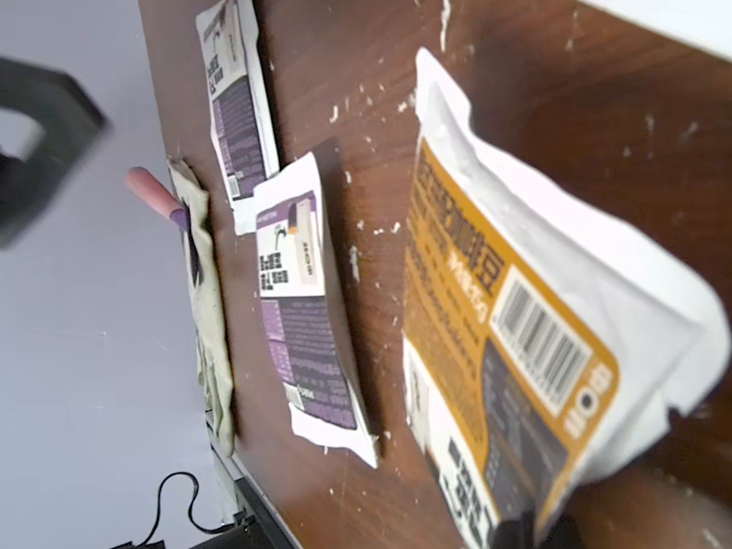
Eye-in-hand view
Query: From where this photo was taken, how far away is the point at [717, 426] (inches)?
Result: 3.2 in.
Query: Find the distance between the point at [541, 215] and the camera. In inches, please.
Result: 3.5 in.
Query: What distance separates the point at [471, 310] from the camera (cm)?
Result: 10.4 cm.
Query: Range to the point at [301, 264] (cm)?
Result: 24.0 cm.
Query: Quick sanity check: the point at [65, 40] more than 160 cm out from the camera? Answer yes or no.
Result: No.
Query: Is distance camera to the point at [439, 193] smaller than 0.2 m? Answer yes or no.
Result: Yes.
